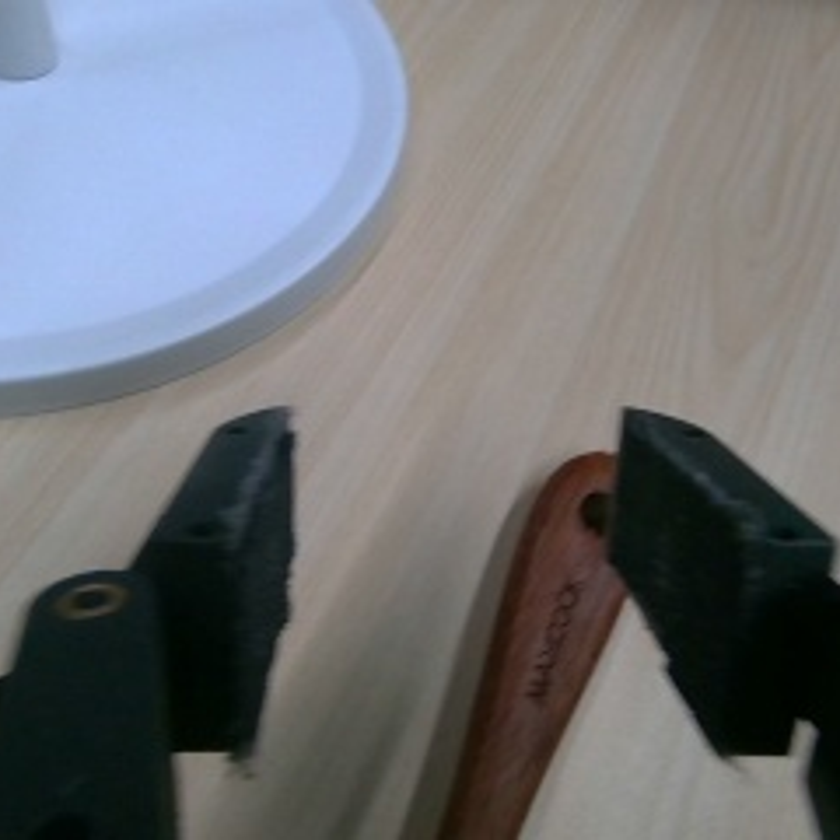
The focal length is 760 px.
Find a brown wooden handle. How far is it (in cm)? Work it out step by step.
Position in the image: (540, 656)
Endpoints: (494, 637), (594, 666)
Apparent size = sqrt((594 - 494)^2 + (666 - 637)^2) = 104 px
Real size: about 1.9 cm
Distance from the camera = focal length * real size / apparent size = 760 * 1.9 / 104 = 13.9 cm
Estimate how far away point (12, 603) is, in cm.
14.2
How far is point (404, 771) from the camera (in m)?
0.137
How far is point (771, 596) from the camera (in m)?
0.072
